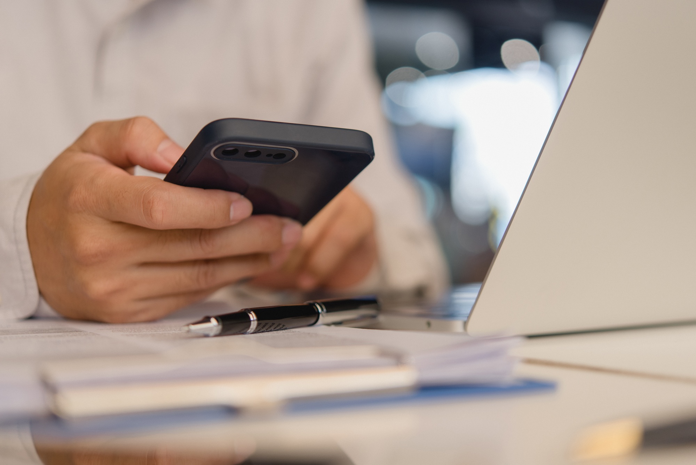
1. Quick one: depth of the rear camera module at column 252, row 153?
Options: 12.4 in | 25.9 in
12.4 in
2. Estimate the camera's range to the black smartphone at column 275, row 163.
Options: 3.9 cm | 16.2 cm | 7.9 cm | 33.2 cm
33.2 cm
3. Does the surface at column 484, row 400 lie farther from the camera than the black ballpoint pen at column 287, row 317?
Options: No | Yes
No
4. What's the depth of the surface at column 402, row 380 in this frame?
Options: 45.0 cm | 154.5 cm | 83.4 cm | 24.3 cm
24.3 cm
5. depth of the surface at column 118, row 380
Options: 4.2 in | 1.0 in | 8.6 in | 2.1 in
8.6 in
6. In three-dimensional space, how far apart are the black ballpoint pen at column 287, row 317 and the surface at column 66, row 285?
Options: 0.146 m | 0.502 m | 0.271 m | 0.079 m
0.146 m
